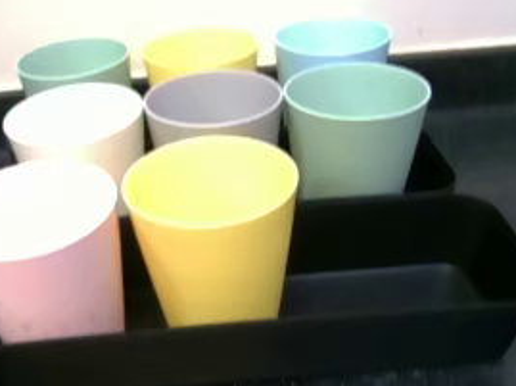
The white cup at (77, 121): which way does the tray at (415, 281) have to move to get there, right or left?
left
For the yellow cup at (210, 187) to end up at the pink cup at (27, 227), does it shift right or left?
left
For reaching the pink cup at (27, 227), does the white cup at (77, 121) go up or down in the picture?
down
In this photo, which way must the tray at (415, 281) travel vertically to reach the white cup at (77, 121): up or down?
up
